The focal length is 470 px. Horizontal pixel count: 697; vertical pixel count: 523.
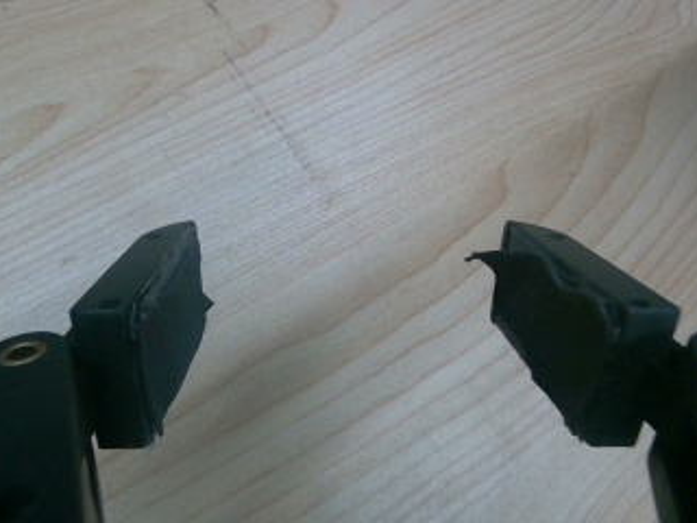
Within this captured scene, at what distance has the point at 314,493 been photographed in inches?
5.29

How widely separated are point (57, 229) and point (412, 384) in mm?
122

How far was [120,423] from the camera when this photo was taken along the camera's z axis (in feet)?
0.239

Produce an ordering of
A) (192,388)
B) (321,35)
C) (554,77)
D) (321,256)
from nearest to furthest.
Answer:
(192,388) < (321,256) < (321,35) < (554,77)

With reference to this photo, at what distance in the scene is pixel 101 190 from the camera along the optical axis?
0.149 m

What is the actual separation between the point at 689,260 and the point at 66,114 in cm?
24.0

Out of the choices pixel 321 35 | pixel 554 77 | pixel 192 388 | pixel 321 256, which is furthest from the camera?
pixel 554 77

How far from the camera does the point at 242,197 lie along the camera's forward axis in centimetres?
16.0

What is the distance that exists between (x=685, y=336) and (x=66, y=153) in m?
0.228

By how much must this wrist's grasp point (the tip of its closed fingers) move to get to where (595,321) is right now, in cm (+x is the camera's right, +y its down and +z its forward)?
(4.2, 1.4, -3.1)

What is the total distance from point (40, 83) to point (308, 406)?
0.142m

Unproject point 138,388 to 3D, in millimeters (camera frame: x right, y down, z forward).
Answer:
(-33, 20, 72)

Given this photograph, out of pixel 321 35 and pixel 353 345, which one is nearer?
pixel 353 345

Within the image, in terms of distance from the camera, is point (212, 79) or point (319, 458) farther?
point (212, 79)

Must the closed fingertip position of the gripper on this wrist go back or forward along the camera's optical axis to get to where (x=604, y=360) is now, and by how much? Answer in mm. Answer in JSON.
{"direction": "back", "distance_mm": 32}

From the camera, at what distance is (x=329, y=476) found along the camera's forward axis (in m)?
0.137

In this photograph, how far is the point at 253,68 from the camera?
0.178m

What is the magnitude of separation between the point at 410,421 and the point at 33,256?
0.126m

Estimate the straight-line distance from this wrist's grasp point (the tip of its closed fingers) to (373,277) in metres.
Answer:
0.056

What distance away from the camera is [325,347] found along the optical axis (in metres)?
0.149

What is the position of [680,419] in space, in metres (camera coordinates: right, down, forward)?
(0.046, 0.022, 0.069)

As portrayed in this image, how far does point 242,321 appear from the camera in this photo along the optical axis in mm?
146

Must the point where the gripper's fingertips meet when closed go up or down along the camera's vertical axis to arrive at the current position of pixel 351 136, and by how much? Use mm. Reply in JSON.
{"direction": "up", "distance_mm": 43}

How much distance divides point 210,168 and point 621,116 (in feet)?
0.585

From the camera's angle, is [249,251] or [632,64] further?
[632,64]

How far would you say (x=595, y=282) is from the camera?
0.080 metres

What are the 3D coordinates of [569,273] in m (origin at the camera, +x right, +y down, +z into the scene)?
(0.039, 0.002, 0.086)
